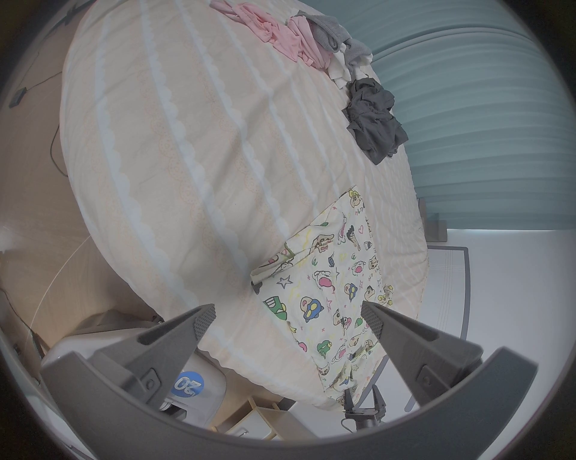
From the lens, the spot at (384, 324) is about 6.4 cm away.
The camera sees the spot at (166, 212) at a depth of 13.1 cm.
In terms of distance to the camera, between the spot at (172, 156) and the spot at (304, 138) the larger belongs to the spot at (304, 138).
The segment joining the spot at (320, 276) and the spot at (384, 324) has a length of 20.6 cm.
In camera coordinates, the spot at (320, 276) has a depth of 26.8 cm.
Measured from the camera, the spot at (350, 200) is 31.9 cm away.
